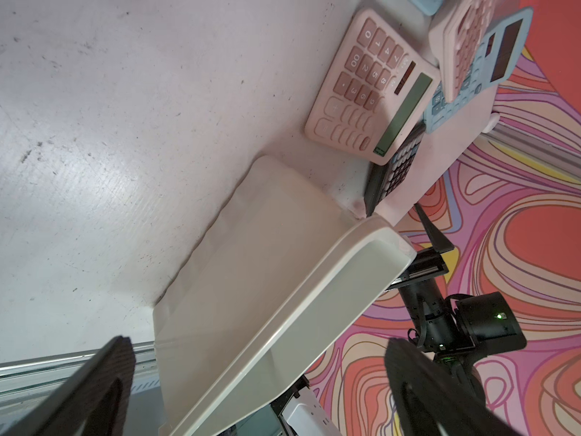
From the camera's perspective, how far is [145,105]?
0.165 metres

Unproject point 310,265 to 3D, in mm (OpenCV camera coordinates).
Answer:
(13, 31, 170)

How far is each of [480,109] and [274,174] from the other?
585 millimetres

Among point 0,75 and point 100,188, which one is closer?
point 0,75

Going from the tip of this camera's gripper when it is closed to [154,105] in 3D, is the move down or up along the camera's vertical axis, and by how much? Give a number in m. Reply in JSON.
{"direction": "up", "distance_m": 0.125}

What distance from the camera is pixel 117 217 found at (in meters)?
0.203

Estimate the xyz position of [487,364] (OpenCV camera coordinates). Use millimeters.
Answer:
(458, 321, 612)

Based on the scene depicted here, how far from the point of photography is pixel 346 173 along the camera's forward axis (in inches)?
15.16

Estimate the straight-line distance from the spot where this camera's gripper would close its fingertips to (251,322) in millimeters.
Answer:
100

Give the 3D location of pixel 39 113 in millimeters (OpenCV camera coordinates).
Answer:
(-151, -58, 134)

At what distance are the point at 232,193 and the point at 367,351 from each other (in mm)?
680

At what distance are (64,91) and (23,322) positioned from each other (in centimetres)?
20.8

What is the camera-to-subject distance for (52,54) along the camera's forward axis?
12.4cm

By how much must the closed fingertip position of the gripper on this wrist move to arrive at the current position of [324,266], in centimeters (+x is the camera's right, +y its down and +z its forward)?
(2.9, -2.0, 6.7)

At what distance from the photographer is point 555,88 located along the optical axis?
0.513m

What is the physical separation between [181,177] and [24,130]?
0.103 metres

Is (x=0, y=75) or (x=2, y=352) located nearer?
(x=0, y=75)

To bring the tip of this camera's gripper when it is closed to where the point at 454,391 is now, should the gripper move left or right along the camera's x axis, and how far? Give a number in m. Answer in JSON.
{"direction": "right", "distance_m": 0.051}

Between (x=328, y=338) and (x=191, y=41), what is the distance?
1.176 feet

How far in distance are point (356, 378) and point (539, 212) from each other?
0.620 metres

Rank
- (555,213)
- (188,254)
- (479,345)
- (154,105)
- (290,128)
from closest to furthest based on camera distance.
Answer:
1. (154,105)
2. (290,128)
3. (188,254)
4. (479,345)
5. (555,213)

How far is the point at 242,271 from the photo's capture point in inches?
8.45

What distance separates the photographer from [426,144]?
0.502 m

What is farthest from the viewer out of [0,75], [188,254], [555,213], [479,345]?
[555,213]

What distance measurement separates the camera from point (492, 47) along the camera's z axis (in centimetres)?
36.7

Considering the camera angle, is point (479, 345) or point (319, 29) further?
point (479, 345)

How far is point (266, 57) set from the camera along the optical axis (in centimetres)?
19.9
